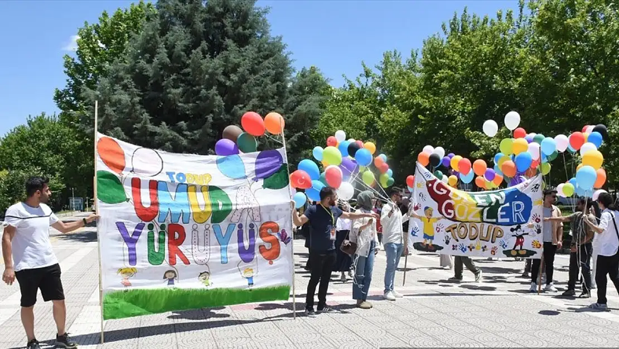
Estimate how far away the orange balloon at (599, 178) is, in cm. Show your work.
Edges: (602, 168), (598, 188)
Actual size ≈ 39.1 cm
Size in the image = √((602 − 598)² + (188 − 168)²) = 20 px
Focal length ≈ 540 px
Depth = focal length × actual size / size in the image = 540 × 39.1 / 20 = 1055.7 cm
